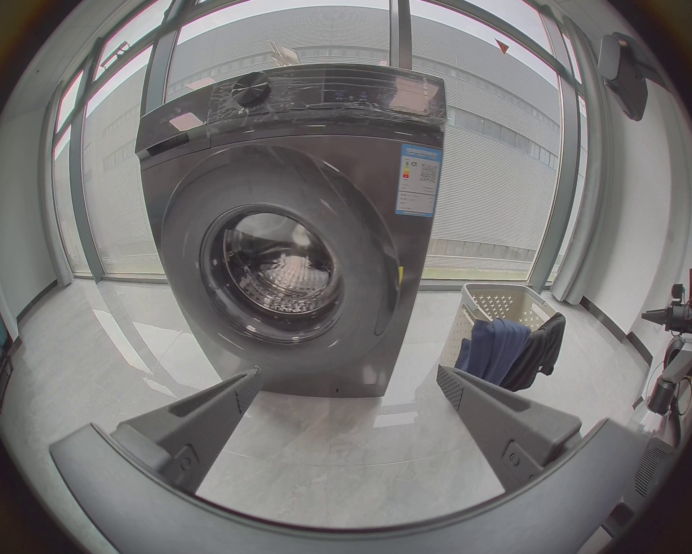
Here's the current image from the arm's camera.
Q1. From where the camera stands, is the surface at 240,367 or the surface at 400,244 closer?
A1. surface at 400,244

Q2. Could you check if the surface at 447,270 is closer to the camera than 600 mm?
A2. Nope.

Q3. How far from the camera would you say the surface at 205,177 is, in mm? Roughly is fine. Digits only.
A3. 229

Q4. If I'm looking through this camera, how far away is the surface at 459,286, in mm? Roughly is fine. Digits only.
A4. 1212

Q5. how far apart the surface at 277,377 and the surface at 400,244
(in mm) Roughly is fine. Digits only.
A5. 513

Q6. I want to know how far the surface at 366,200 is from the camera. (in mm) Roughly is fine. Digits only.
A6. 238

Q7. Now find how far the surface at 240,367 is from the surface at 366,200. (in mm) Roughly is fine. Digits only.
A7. 578

